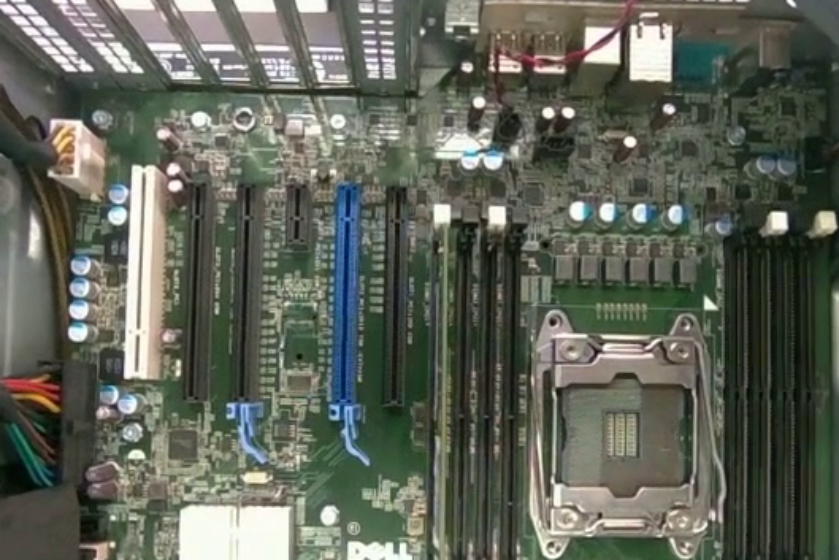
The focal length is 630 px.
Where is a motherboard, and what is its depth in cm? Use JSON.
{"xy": [444, 335], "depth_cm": 26.1}
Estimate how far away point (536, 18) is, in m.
0.241
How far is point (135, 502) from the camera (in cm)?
26.0
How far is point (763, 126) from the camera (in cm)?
27.0
